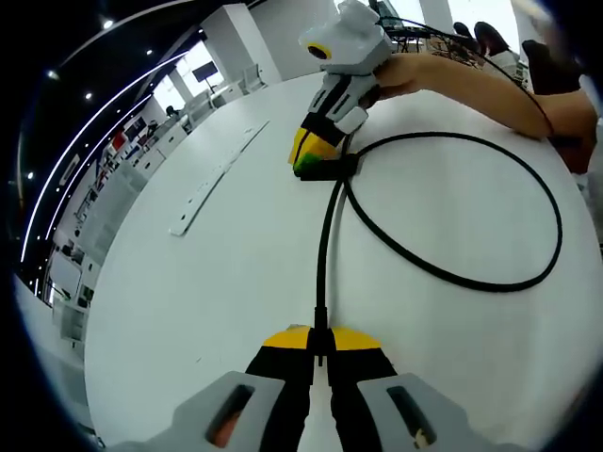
Input: Pick the nearer of point (303, 87) and point (194, 97).
Output: point (303, 87)
Input: What is the depth value of point (222, 92)?
Output: 2.006 m
Input: please estimate depth for point (182, 279)
Output: 0.194 m
Input: If you measured straight from point (303, 176) to point (182, 279) with a ruler, what would you get?
Output: 0.190 m
Input: Of point (358, 319) and point (303, 176), which lies nearer to the camera?
Output: point (358, 319)
Input: Work out how far point (256, 173) is from the camera's viewpoint.
Output: 0.257 m
